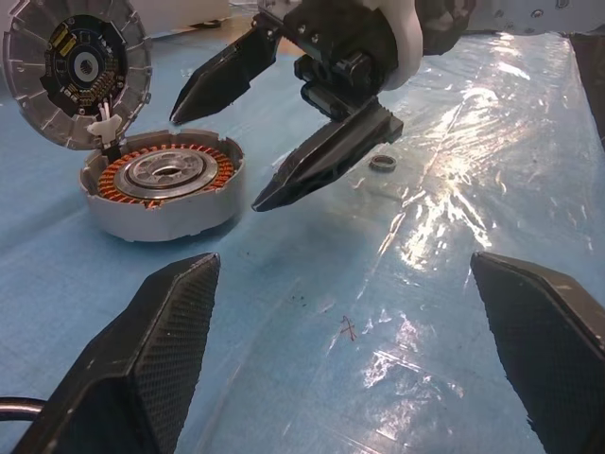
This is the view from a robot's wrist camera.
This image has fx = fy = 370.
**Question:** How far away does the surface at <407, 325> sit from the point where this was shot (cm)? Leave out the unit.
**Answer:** 18

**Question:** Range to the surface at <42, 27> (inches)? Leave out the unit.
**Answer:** 7

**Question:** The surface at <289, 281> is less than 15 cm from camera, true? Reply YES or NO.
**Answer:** NO

